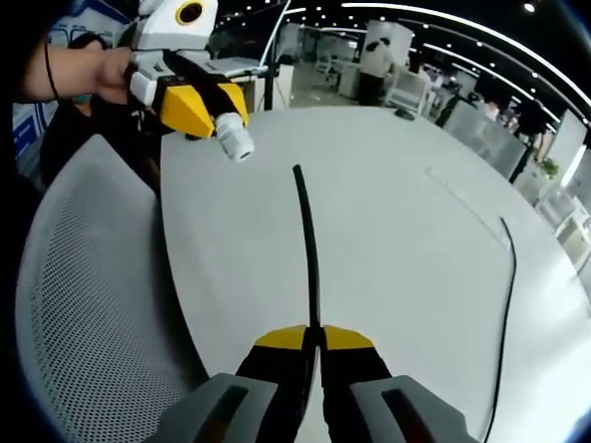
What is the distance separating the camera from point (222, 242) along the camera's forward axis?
10.51 inches

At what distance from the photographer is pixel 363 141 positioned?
523 millimetres

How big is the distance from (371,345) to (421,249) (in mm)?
267

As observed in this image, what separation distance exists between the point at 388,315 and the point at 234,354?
178mm

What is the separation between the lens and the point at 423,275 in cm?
25.3

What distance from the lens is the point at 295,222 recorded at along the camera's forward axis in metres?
0.30

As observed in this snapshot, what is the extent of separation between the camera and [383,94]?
8.871 ft

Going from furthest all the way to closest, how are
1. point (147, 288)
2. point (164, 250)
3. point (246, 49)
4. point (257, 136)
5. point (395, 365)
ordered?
point (246, 49) > point (257, 136) > point (164, 250) > point (147, 288) > point (395, 365)

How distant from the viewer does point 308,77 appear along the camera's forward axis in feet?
13.39

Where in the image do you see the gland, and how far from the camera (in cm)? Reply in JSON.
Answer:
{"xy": [238, 138], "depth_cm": 12.0}

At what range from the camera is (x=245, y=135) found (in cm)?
12.3

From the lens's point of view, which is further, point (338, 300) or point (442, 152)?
point (442, 152)

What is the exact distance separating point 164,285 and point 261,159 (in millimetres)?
295

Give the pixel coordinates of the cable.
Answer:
(307,246)

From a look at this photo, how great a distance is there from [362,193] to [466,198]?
0.32 m

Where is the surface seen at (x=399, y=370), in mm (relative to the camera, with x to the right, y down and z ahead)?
(111, 164, 167)

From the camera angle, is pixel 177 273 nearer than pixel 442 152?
Yes

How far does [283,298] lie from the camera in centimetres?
22.3

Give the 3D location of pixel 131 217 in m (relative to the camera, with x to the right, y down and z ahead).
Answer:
(-0.244, -0.007, 0.243)
